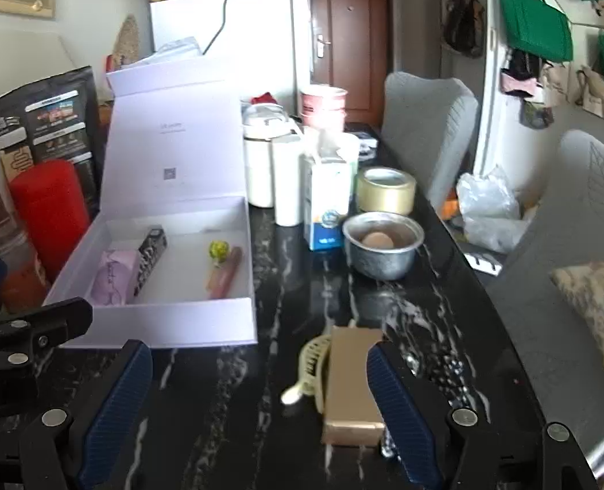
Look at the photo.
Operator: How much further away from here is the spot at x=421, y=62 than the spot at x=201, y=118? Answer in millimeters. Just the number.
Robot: 2369
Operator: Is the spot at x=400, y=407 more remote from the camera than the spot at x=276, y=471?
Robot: Nope
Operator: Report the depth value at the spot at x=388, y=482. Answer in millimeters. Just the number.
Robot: 220
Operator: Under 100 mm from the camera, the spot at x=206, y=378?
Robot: Nope
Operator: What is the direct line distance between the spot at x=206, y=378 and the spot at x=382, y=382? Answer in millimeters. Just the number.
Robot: 246
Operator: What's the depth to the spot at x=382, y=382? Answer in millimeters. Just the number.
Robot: 98
